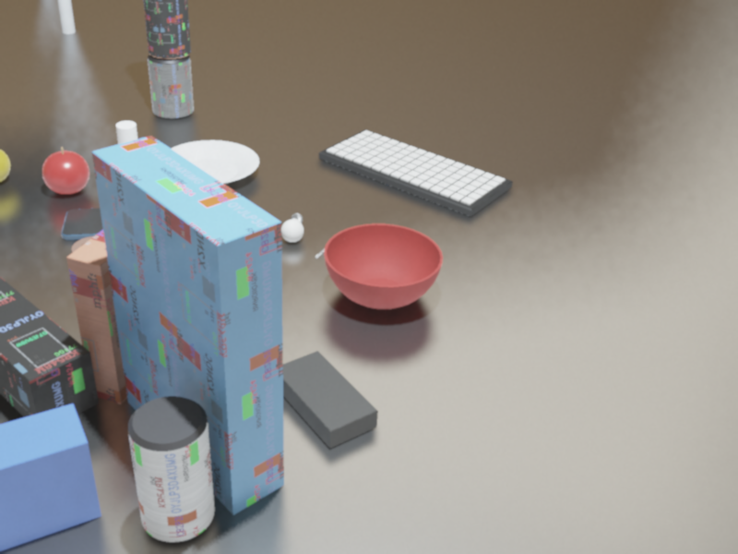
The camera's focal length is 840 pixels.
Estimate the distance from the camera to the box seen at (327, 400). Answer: ~34.9 inches
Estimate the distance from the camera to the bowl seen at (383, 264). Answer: ~44.6 inches
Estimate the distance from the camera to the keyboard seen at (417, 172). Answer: ~53.7 inches
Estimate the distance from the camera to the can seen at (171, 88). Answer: ~58.9 inches
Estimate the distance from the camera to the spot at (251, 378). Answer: ~28.1 inches
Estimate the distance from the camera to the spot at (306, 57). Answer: ~72.7 inches
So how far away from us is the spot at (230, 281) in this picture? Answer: ~25.4 inches
